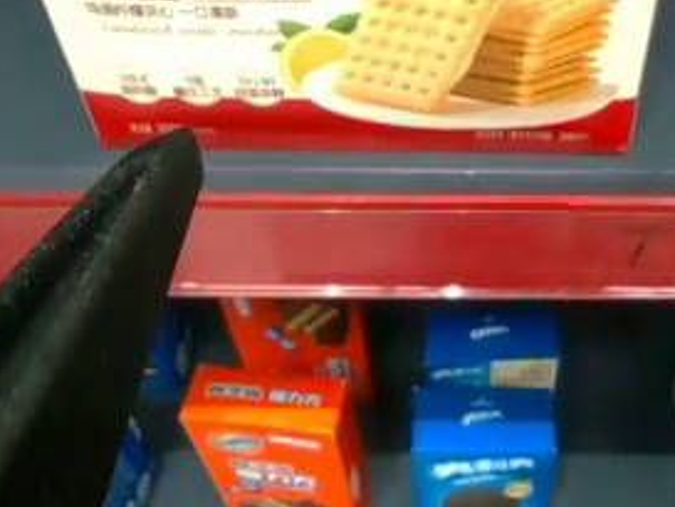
Depth estimate for the spot at (483, 53), please. I need it in centimeters.
29.4
Tell me how far into the scene the spot at (181, 107) sits, measured from the camera. I need it in centimeters.
33.9
The spot at (233, 169) further away than the spot at (461, 312)?
No.
Please report the distance between the lens and the spot at (582, 166). I need it in centimeters.
31.5
Looking at this photo, what's the depth of the spot at (443, 421) (centimeters)?
57.1
